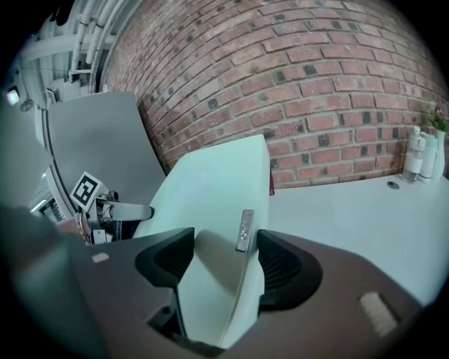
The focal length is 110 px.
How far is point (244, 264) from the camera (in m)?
0.066
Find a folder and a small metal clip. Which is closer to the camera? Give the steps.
Folder: at (217, 211), depth: about 10.2 cm
Small metal clip: at (245, 231), depth: about 8.1 cm
Compare the depths: 8.1 < 10.2
Closer to the camera: small metal clip
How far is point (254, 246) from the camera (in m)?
0.079
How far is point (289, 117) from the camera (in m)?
0.285
